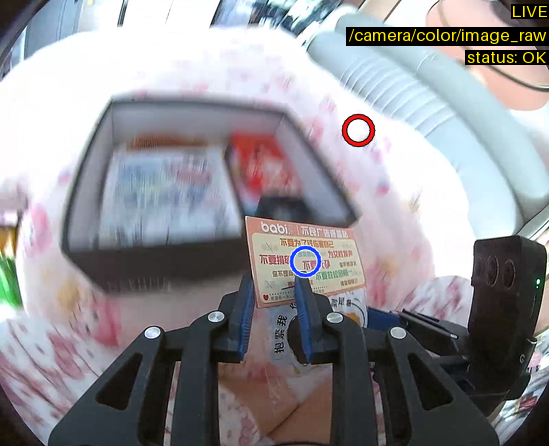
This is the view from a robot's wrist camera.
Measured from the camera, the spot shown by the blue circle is 0.134 meters away.
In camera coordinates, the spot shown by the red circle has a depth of 0.431 meters.
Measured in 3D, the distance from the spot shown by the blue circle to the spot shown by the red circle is 0.426 meters.
